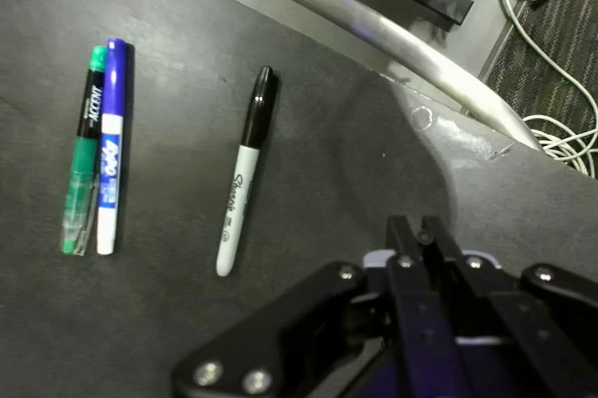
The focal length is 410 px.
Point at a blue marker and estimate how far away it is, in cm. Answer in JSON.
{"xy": [114, 79], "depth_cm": 24.9}
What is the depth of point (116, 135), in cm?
25.5
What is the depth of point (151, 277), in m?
0.28
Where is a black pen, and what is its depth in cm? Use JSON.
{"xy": [268, 82], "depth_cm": 24.9}
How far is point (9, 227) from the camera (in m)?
0.27
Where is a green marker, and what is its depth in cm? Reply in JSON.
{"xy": [79, 206], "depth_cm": 26.1}
